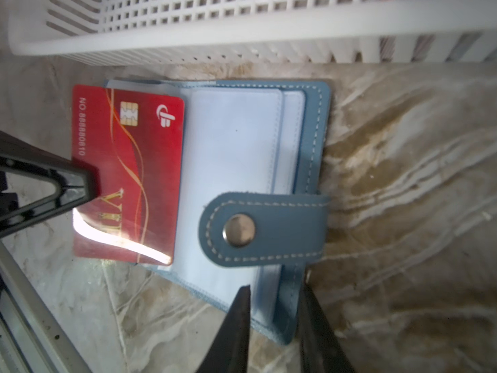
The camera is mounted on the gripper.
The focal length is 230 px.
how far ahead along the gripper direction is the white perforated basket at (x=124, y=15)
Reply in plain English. Measured along the approach axis, the fingertips are short of the white perforated basket at (x=124, y=15) by 12.3cm.
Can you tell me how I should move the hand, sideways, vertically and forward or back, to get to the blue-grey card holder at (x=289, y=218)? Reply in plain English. Getting the fingertips onto the blue-grey card holder at (x=289, y=218) requires moving 0.6cm to the right, 4.0cm up and 0.2cm back.
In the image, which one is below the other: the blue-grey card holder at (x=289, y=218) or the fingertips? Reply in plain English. The fingertips appear below the blue-grey card holder at (x=289, y=218) in the image.
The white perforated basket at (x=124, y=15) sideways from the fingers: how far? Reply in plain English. The horizontal offset in the image from the tool tip to the white perforated basket at (x=124, y=15) is 10.0cm to the left.
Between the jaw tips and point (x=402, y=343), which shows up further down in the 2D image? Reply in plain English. Point (x=402, y=343) is further down in the 2D image.
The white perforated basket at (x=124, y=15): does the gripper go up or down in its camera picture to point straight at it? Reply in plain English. Pointing the TCP at the white perforated basket at (x=124, y=15) means moving it in the image up.
